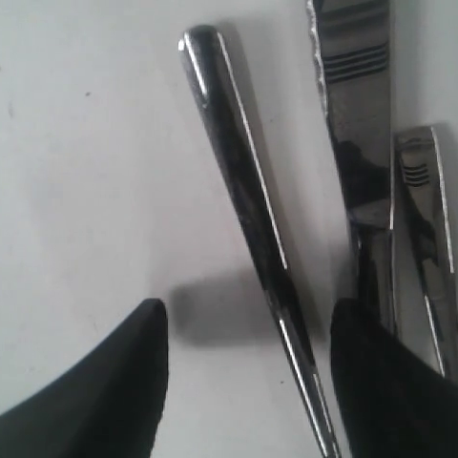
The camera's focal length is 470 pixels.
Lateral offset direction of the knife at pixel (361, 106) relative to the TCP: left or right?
Pretty sure it's right.
